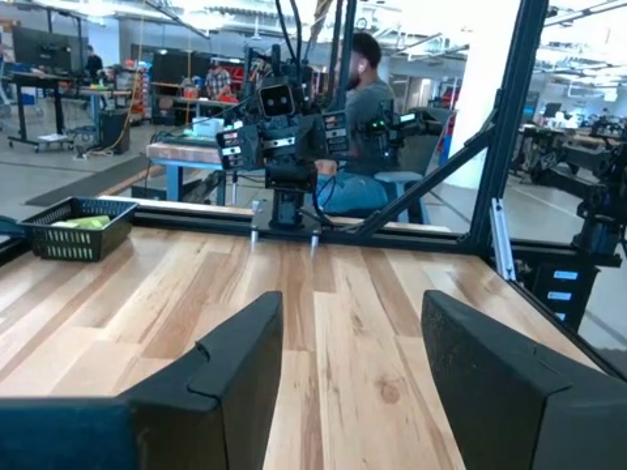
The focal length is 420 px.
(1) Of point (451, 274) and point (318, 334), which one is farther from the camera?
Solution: From the camera's viewpoint, the farther of point (318, 334) and point (451, 274) is point (451, 274).
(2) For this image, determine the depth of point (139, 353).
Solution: Point (139, 353) lies at roughly 40.3 centimetres from the camera.
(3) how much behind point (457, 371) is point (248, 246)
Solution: Subtracting the depth of point (457, 371) from that of point (248, 246) gives 62.9 centimetres.
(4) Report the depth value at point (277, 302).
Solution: Looking through the camera, point (277, 302) is about 9.9 centimetres away.
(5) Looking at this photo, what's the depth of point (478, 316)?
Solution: The distance from the camera to point (478, 316) is 8.8 centimetres.
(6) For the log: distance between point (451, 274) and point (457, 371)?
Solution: Taking depth into account, point (451, 274) and point (457, 371) are 62.8 centimetres apart.
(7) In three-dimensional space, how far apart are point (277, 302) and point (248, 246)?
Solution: The vector from point (277, 302) to point (248, 246) has a length of 62.4 centimetres.
